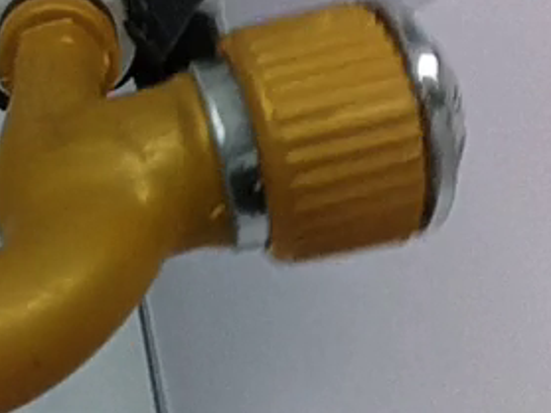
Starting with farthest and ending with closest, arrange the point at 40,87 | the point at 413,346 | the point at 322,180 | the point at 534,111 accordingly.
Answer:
the point at 534,111, the point at 413,346, the point at 40,87, the point at 322,180

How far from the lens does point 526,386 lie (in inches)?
23.32

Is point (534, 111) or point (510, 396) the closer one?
point (510, 396)

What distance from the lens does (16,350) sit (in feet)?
0.25

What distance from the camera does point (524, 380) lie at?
59.6 cm

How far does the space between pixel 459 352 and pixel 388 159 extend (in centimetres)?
58.9

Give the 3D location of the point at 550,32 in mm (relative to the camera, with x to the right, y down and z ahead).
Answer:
(330, -200, 750)

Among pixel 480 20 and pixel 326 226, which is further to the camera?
pixel 480 20

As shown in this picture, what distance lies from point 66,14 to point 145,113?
53 millimetres

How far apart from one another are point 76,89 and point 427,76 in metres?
0.06

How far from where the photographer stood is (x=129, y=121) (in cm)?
9.3

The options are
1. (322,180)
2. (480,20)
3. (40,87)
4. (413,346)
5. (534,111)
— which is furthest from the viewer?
(480,20)

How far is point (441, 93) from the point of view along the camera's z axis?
0.09m

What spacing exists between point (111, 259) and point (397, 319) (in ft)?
2.05

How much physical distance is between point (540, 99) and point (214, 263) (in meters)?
0.43

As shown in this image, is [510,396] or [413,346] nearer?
[510,396]

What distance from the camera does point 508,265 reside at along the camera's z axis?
655 millimetres

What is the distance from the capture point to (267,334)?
2.434 ft

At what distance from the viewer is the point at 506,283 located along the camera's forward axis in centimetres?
64.8

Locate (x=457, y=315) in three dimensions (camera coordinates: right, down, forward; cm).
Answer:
(18.2, 10.5, 65.6)

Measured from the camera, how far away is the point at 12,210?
0.09 meters

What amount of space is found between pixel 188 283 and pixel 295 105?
2.454 ft

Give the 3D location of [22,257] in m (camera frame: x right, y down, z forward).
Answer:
(-0.032, 0.007, 0.082)
